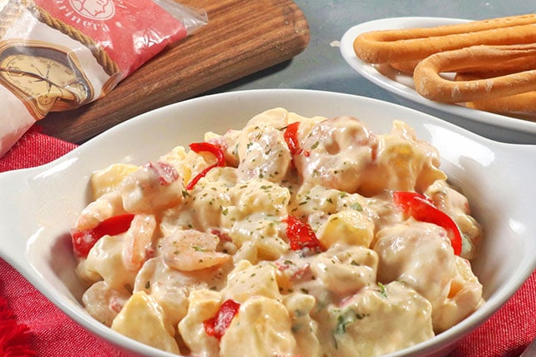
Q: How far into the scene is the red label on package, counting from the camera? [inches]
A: 24.7
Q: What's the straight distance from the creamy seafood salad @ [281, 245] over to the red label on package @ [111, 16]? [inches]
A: 9.2
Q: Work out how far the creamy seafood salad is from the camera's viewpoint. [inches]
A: 17.2
